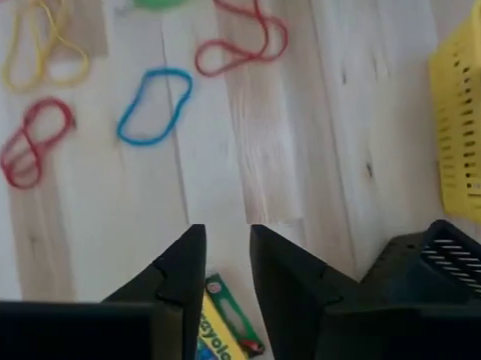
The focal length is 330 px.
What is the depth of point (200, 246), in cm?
8.6
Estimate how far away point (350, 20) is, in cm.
25.9
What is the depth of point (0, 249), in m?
0.24
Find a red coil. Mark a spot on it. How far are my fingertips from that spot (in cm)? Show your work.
Where the fingertips would meet: at (229, 237), depth: about 10.9 cm
Red coil: at (22, 175), depth: about 24.7 cm
Ahead = object depth - fingertip depth = 24.7 - 10.9 = 13.8 cm
Right of the fingertips: about -14.4 cm
Down from the fingertips: about -2.4 cm
Straight-line distance = sqrt(ahead^2 + right^2 + down^2) = sqrt(13.8^2 + (-14.4)^2 + (-2.4)^2) = 20.1 cm
